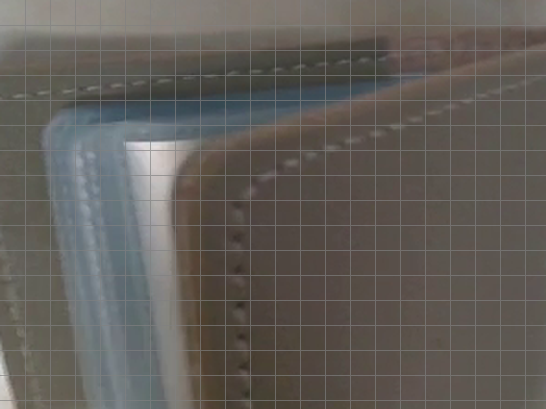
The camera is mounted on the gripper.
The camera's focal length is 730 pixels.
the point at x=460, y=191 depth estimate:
8 cm
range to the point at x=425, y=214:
8 cm
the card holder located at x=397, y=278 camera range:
8 cm
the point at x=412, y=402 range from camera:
8 cm
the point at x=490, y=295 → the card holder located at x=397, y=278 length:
2 cm
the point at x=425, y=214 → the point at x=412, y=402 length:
2 cm
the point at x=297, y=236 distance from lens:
6 cm
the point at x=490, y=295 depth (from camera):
9 cm
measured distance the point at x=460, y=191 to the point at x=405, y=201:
1 cm
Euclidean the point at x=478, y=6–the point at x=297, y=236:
6 cm
